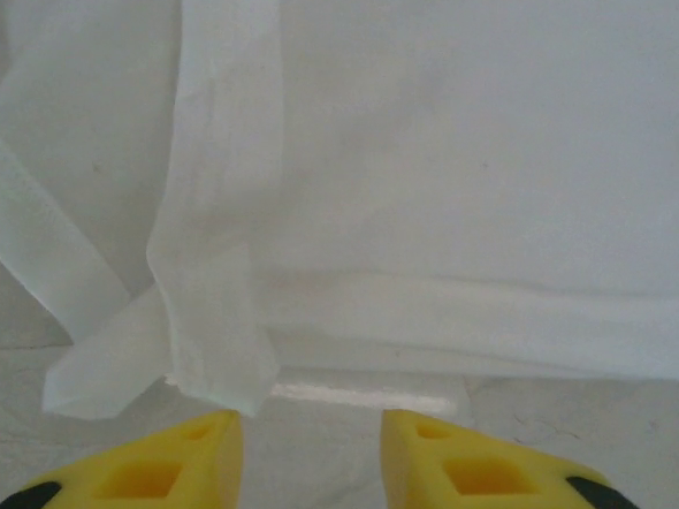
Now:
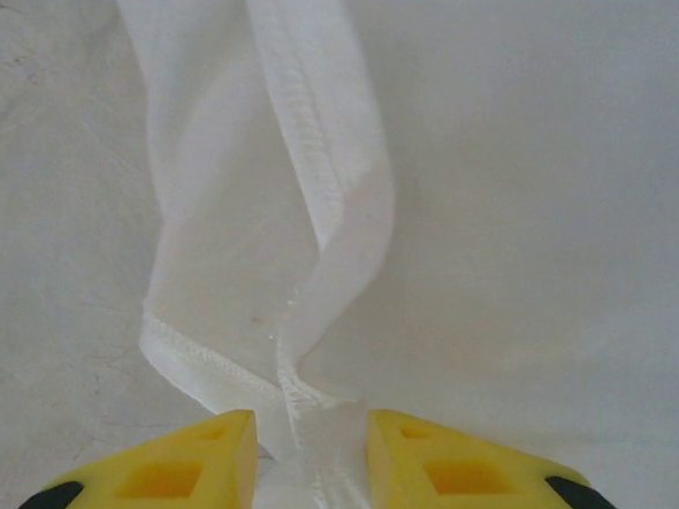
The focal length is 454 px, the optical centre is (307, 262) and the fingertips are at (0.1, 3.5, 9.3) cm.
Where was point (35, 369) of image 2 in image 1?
out of view
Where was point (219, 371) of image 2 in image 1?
[41, 217]
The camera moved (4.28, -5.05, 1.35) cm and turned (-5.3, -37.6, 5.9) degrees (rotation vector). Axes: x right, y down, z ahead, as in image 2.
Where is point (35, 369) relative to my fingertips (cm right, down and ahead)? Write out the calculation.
Match in image 1: out of view, so can't triangulate
Estimated depth ≈ 18.7 cm
Right of the camera ≈ -11.4 cm
Down from the camera ≈ 4.4 cm
From the fingertips = (right, down, depth) - fingertips = (-11.4, 4.4, 18.7) - (0.1, 3.5, 9.3) = (-11.5, 0.9, 9.4) cm
Between the fingers? no
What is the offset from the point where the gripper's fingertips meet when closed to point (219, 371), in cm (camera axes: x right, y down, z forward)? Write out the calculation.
Match in image 1: (41, 217)
Lens distortion: small
Without the rotation = (41, 217) rotated by (5.3, 37.6, -5.9) degrees = (359, 191)
Disparity in y = 191 - 371 = -180 px
Pixels from centre = 191 - 262 = -71 px
Depth = (focal length × move down - pixels from centre × move ahead) / disparity = (454 × (-5.05) - (-71) × 1.35) / (-180) = (-2292.7 - (-95.85)) / (-180) = -2196.85 / (-180) = 12.2 cm
Right of the camera = (x - centre x) × depth / focal length = (219 - 307) × 12.2 / 454 = -2.4 cm
Down from the camera = (y - centre y) × depth / focal length = (371 - 262) × 12.2 / 454 = 2.9 cm
From the fingertips = (right, down, depth) - fingertips = (-2.4, 2.9, 12.2) - (0.1, 3.5, 9.3) = (-2.5, -0.6, 2.9) cm
Between the fingers? no
